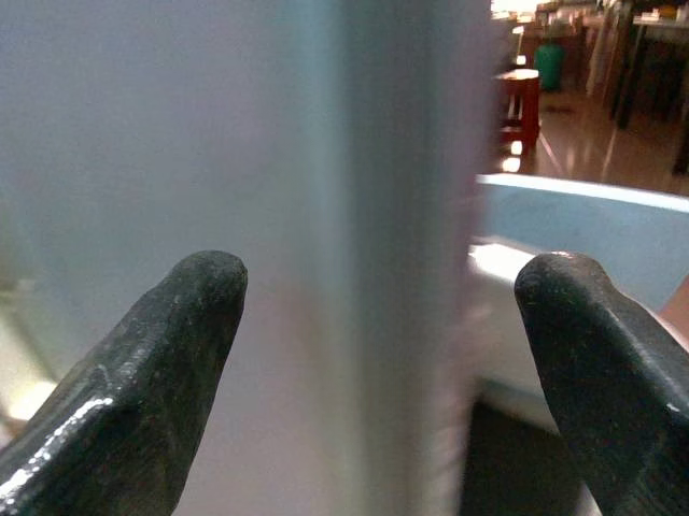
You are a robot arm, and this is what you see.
> depth from camera for the surface at (593,190)
Report lengths in mm. No need to be exact. Leave out the unit.
616
> Is the separation between the surface at (66,409) and the camera under 96 mm? Answer yes or no.
Yes
> Given the surface at (603,301) and the surface at (93,490), return the one closer to the camera.
surface at (93,490)
